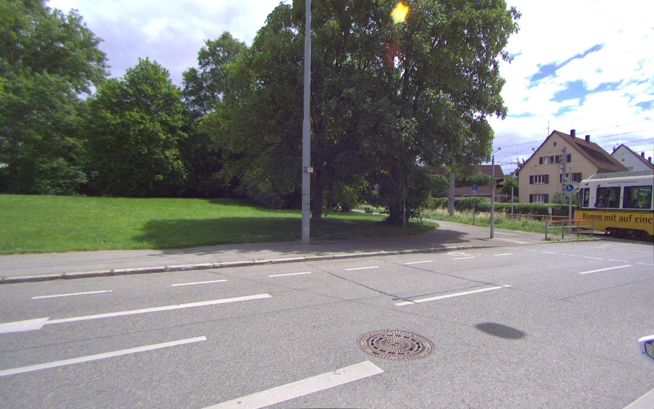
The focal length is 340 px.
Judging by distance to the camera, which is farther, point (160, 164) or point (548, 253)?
point (160, 164)

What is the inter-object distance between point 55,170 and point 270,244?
38.6 metres

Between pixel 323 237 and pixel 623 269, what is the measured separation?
363 inches

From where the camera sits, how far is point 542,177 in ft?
170

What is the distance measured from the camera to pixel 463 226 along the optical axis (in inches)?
842

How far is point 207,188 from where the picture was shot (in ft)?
147

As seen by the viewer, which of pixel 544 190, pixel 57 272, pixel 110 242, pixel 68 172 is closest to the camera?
pixel 57 272

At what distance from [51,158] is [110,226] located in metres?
32.4

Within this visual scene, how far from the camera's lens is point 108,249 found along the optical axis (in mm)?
9533

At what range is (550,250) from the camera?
1198cm

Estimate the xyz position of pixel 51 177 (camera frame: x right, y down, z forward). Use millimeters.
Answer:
(-29575, -3044, 35686)

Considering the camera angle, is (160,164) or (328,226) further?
(160,164)

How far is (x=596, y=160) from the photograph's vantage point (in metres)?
48.6

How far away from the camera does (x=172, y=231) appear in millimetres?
13312

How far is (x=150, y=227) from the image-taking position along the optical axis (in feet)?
45.9

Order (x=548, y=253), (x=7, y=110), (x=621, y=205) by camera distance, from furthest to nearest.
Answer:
(x=7, y=110) > (x=621, y=205) > (x=548, y=253)

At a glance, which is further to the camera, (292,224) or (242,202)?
(242,202)

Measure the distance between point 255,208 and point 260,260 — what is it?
2061 cm

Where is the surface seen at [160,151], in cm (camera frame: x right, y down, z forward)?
(-1685, -528, 3343)

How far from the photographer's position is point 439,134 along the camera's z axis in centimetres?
1450

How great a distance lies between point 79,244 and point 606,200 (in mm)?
25558

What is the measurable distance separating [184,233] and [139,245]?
2.51 metres

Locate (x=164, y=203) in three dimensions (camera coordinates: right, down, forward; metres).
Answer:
(-13.73, -0.31, 27.93)
